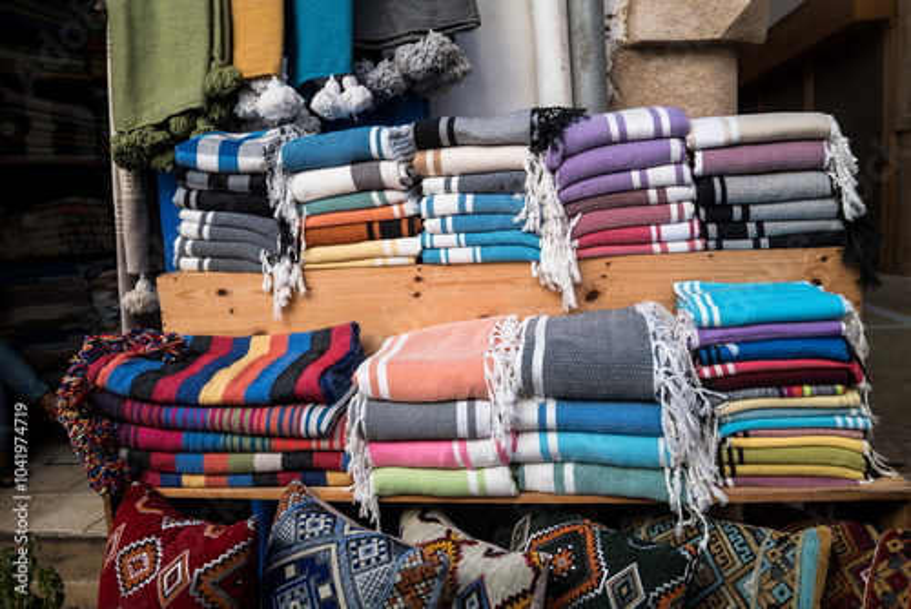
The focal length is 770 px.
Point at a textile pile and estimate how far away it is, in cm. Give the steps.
Location: (534, 412)
Opposite edges: (352, 412), (709, 409)
Span in pixels = √((709 − 352)² + (412 − 409)²) = 357 px
Physical span ≈ 73.0 cm
Distance from the camera = focal length × physical span ÷ span in pixels = 770 × 73.0 ÷ 357 = 157.5 cm
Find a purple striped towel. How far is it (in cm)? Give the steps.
Location: (616, 130)
Opposite edges: (549, 148), (685, 113)
Span in pixels = √((685 − 549)² + (148 − 113)²) = 140 px
Physical span ≈ 30.6 cm
Distance from the camera = focal length × physical span ÷ span in pixels = 770 × 30.6 ÷ 140 = 168.3 cm
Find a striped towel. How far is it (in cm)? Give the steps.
Location: (226, 416)
Opposite edges: (99, 411), (336, 422)
Span in pixels = √((336 − 99)² + (422 − 411)²) = 237 px
Physical span ≈ 52.2 cm
Distance from the camera = focal length × physical span ÷ span in pixels = 770 × 52.2 ÷ 237 = 169.6 cm
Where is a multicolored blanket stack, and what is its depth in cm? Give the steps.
Location: (212, 407)
Opposite edges: (59, 414), (347, 403)
Span in pixels = √((347 − 59)² + (414 − 403)²) = 288 px
Physical span ≈ 65.3 cm
Distance from the camera = focal length × physical span ÷ span in pixels = 770 × 65.3 ÷ 288 = 174.6 cm
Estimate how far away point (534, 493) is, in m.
1.625
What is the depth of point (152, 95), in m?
2.010
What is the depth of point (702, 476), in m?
1.546
